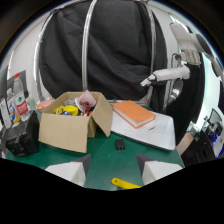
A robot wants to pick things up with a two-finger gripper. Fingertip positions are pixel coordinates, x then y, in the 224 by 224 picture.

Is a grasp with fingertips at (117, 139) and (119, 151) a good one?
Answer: Yes

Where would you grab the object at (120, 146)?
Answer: [[112, 145], [126, 145]]

